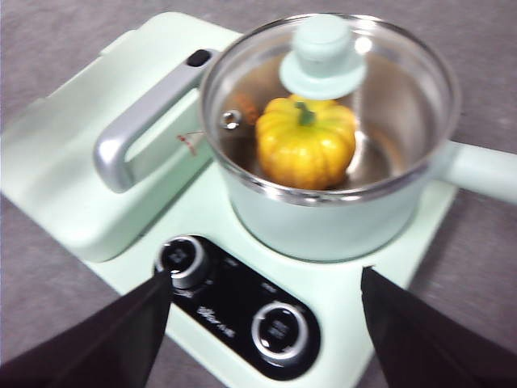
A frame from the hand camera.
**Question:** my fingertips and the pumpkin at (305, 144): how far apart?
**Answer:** The gap is 6.1 in.

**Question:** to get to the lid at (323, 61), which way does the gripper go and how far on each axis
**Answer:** That's 1.2 in to the right, 2.6 in up and 4.3 in forward.

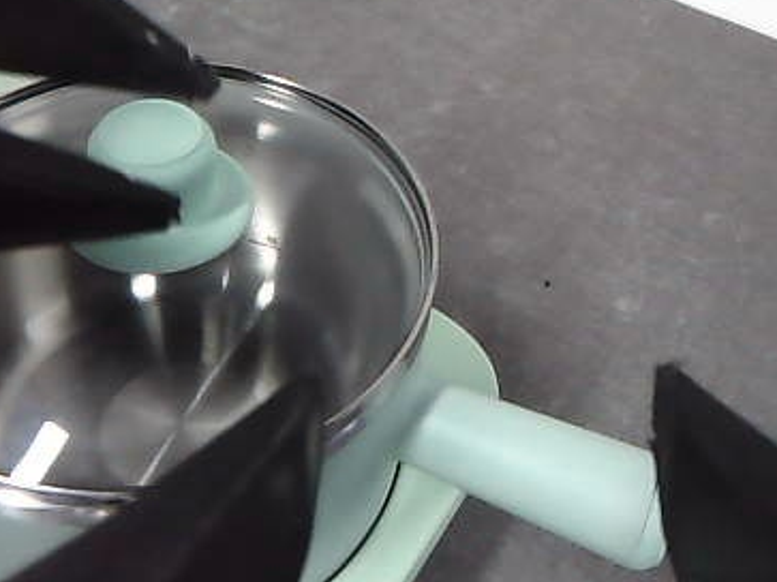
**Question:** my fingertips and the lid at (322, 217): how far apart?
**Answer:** The gap is 8.0 in.

